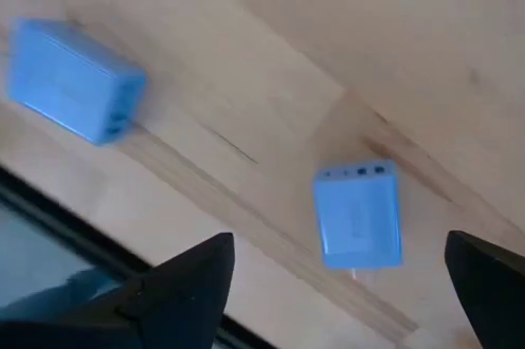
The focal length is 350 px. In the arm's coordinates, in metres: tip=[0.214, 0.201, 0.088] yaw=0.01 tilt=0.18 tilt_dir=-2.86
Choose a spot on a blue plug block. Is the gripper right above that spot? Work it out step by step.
Blue plug block: pixel (82, 85)
Where the gripper would land: (359, 152)
Error right in the image ≈ -0.145 m
Error up in the image ≈ 0.038 m
Image right, in the arm's axes = (cos(yaw), sin(yaw)) = (cos(0.01), sin(0.01)) = (1.000, 0.010)
Image up, in the arm's axes = (-sin(yaw), cos(yaw)) = (-0.010, 1.000)
Move = error right * image right + error up * image up = -0.145 * (1.000, 0.010) + 0.038 * (-0.010, 1.000) = (-0.145, 0.037) m
Goal = tip + move = (0.214, 0.201) + (-0.145, 0.037) = (0.069, 0.238) m
Length of the move = sqrt((-0.145)^2 + 0.037^2) = 0.150 m
Lined up (within 0.02 m)? 0.150 >= 0.02, so no
